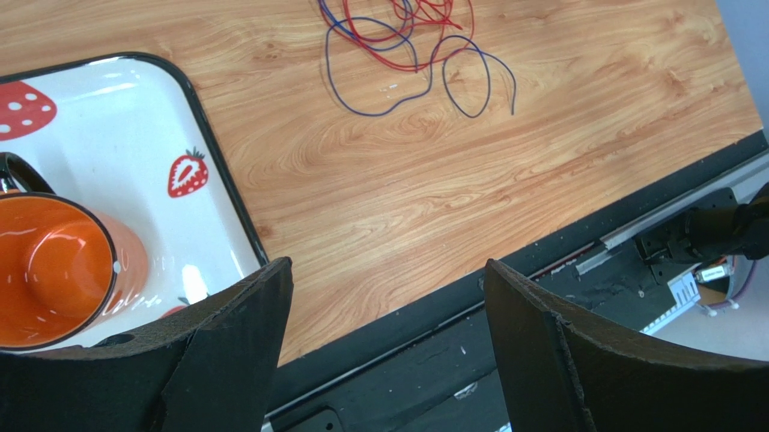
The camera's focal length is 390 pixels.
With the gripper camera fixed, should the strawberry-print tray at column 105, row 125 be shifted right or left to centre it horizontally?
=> Right
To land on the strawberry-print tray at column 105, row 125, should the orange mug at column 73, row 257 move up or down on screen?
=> Up
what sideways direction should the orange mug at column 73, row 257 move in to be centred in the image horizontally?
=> Right
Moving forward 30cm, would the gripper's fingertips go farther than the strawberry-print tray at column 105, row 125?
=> Yep
